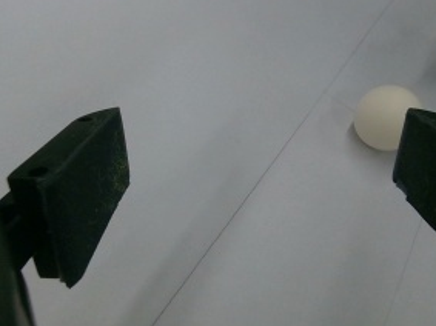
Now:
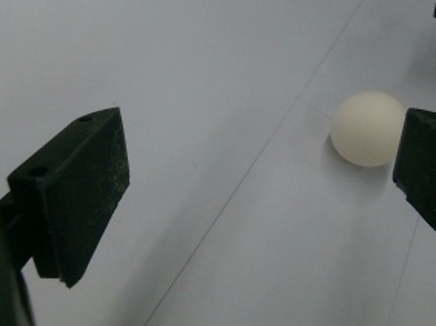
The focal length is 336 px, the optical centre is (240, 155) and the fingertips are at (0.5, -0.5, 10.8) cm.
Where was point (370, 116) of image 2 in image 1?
[390, 105]
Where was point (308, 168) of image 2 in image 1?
[334, 151]
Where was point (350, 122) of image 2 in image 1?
[372, 111]
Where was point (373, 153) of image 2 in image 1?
[392, 138]
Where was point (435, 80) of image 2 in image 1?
out of view
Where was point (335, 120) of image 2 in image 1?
[357, 110]
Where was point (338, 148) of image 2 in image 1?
[360, 134]
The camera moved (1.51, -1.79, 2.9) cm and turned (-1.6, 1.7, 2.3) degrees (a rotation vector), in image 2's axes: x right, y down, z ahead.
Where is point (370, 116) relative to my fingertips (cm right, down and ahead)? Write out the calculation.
In image 1: (390, 105)
Lens distortion: small
With the camera's turn undone = (390, 105) rotated by (1.6, -1.7, -2.3) degrees = (377, 90)
Disparity in y = 90 − 116 = -26 px
Pixels from centre = 90 − 155 = -65 px
Depth = (focal length × move down − pixels from centre × move ahead) / disparity = (336 × (-1.79) − (-65) × 2.9) / (-26) = (-601.44 − (-188.5)) / (-26) = -412.94 / (-26) = 15.9 cm
Right of the camera = (x − centre x) × depth / focal length = (370 − 240) × 15.9 / 336 = 6.2 cm
Down from the camera = (y − centre y) × depth / focal length = (116 − 155) × 15.9 / 336 = -1.8 cm
Offset = (right, down, depth) − fingertips = (6.2, -1.8, 15.9) − (0.5, -0.5, 10.8) = (5.7, -1.3, 5.1) cm
Would the fingertips close on that exact spot? no
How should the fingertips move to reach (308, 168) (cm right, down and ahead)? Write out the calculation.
In image 1: (334, 151)
Lens distortion: small
With the camera's turn undone = (334, 151) rotated by (1.6, -1.7, -2.3) degrees = (323, 138)
Disparity in y = 138 − 168 = -30 px
Pixels from centre = 138 − 155 = -17 px
Depth = (focal length × move down − pixels from centre × move ahead) / disparity = (336 × (-1.79) − (-17) × 2.9) / (-30) = (-601.44 − (-49.3)) / (-30) = -552.14 / (-30) = 18.4 cm
Right of the camera = (x − centre x) × depth / focal length = (308 − 240) × 18.4 / 336 = 3.7 cm
Down from the camera = (y − centre y) × depth / focal length = (168 − 155) × 18.4 / 336 = 0.7 cm
Offset = (right, down, depth) − fingertips = (3.7, 0.7, 18.4) − (0.5, -0.5, 10.8) = (3.2, 1.2, 7.6) cm
Would the fingertips close on that exact spot? no
